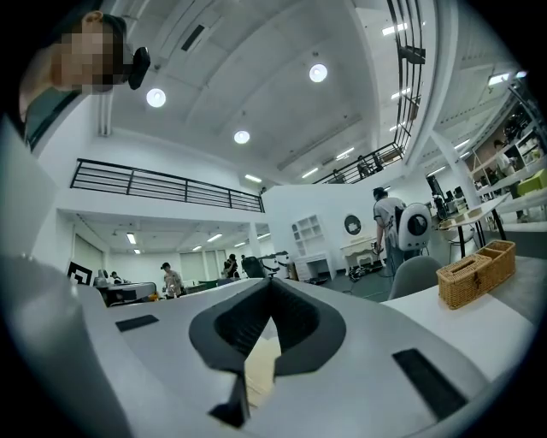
Find the distance between the spot at pixel (382, 292) and the camera.
(A) 40 centimeters
(B) 283 centimeters
(C) 148 centimeters
(D) 77 centimeters

(C)

Next, the distance between the spot at pixel (305, 121) and the spot at pixel (167, 194).
(A) 576 centimeters
(B) 2307 centimeters
(C) 288 centimeters
(D) 1153 centimeters

(A)

From the camera's viewpoint, is the spot at pixel (167, 194) closer in than the spot at pixel (293, 151)?
(A) No
(B) Yes

(B)

Range to the spot at pixel (305, 121)?
(A) 221 centimeters
(B) 104 centimeters
(C) 469 centimeters
(D) 996 centimeters

(C)

For the spot at pixel (162, 154) and the spot at pixel (224, 158), which is farther from the camera?
(A) the spot at pixel (162, 154)
(B) the spot at pixel (224, 158)

(B)

Please determine how far apart the spot at pixel (389, 186) and the spot at pixel (293, 151) are.
(A) 479 centimeters
(B) 268 centimeters
(C) 855 centimeters

(A)

Estimate the distance between the camera and the spot at pixel (389, 186).
(A) 1524 centimeters
(B) 786 centimeters
(C) 405 centimeters

(C)

